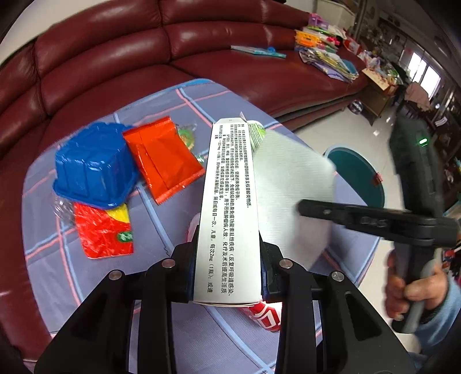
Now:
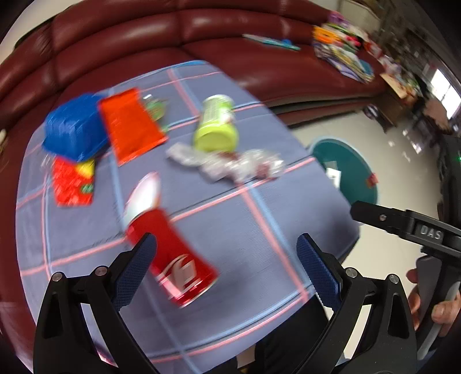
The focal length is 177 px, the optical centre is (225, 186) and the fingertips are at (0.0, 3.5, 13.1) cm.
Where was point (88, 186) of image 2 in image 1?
[127, 233]
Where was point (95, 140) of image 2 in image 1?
[124, 178]
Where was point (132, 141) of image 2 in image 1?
[169, 176]
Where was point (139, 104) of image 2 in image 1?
[176, 134]
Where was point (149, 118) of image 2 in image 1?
[187, 149]
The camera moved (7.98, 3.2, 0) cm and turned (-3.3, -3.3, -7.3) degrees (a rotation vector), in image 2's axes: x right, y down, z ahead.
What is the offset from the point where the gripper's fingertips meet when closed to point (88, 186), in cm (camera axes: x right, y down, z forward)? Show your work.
Same point in image 1: (127, 233)
Lens distortion: too large to triangulate
Depth ≈ 19.8 cm
Right of the camera ≈ -19.6 cm
Down from the camera ≈ 0.0 cm
From the fingertips = (right, down, depth) − fingertips = (-19.6, 0.0, 19.8) − (0.0, 3.5, 13.1) = (-19.6, -3.5, 6.7) cm
Between the fingers? no
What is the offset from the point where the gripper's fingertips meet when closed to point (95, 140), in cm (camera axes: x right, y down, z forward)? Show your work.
Same point in image 1: (124, 178)
Lens distortion: too large to triangulate
Depth ≈ 20.6 cm
Right of the camera ≈ -19.3 cm
Down from the camera ≈ -6.9 cm
From the fingertips = (right, down, depth) − fingertips = (-19.3, -6.9, 20.6) − (0.0, 3.5, 13.1) = (-19.3, -10.4, 7.5) cm
Between the fingers? no
